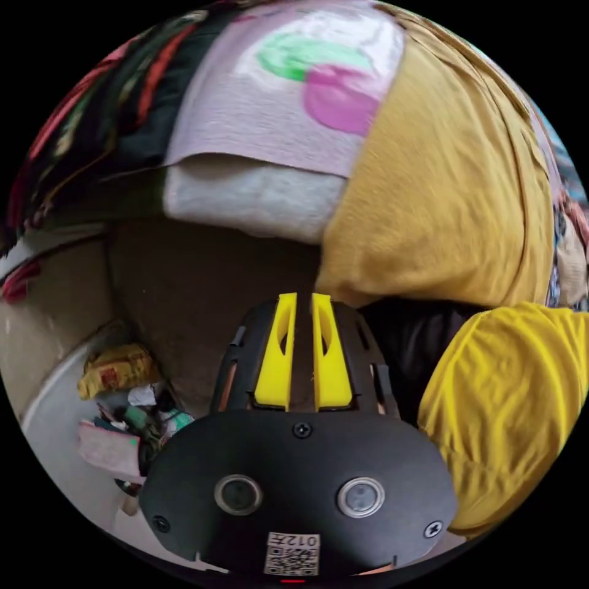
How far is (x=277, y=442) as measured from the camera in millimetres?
43

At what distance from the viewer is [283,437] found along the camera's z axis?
0.144ft

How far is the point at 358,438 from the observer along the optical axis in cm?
4.3
